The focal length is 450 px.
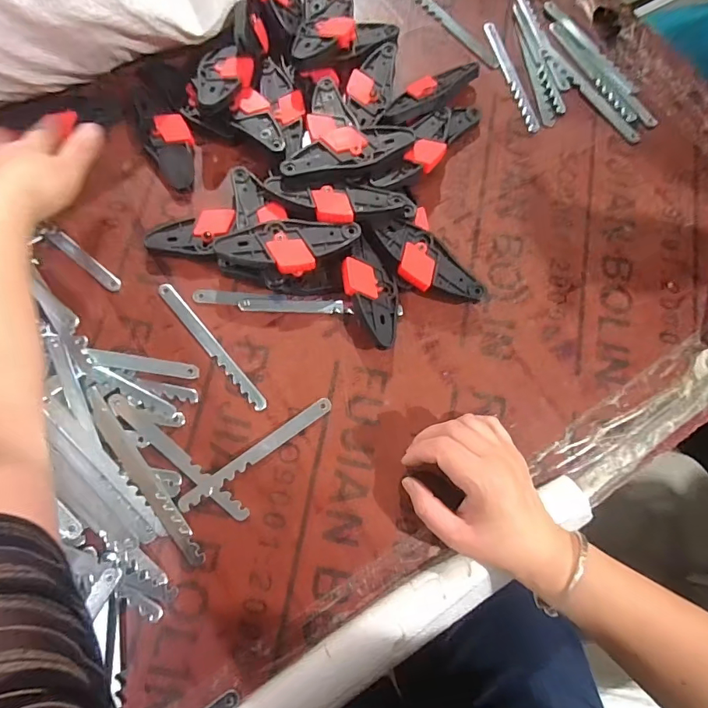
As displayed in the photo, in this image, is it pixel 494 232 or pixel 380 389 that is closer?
pixel 380 389

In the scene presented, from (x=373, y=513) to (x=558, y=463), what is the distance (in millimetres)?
167

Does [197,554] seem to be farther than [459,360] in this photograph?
No

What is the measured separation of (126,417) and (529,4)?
622mm

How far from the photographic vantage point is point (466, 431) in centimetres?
35.2

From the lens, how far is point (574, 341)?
1.428 ft

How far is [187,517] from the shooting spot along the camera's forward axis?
1.127 feet

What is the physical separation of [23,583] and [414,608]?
0.872ft

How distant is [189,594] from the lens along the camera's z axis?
1.088 ft

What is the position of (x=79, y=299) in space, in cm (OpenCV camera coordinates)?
(-24.6, -4.8, 38.9)

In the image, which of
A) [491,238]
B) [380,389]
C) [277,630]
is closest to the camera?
[277,630]

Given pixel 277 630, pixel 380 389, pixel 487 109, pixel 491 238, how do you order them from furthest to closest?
pixel 487 109, pixel 491 238, pixel 380 389, pixel 277 630

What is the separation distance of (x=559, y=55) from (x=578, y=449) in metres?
0.43

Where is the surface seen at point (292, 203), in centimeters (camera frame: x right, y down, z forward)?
(-5.7, -13.4, 41.2)

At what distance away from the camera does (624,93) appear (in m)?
0.53

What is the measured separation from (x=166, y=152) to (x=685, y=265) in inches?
20.33

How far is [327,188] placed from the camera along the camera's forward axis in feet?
1.36

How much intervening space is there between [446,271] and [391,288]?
0.05 m

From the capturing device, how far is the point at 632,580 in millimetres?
334

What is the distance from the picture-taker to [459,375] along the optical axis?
414mm

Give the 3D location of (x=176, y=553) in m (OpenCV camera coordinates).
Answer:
(-0.140, 0.157, 0.337)

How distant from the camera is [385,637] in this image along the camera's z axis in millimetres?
332

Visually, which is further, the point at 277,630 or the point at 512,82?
the point at 512,82
